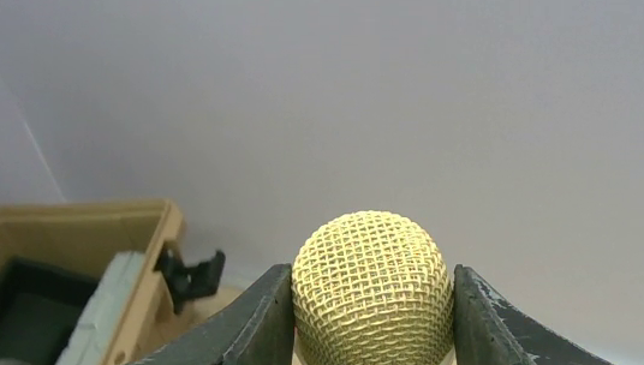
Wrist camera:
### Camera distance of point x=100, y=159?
Roughly 75.2 centimeters.

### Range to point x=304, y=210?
Roughly 65.1 centimeters.

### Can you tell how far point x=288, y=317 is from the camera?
Roughly 12.3 centimeters.

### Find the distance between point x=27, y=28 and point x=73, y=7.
Roughly 8.9 centimeters.

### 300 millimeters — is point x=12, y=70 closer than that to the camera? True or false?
False.

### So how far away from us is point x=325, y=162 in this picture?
Roughly 59.3 centimeters.

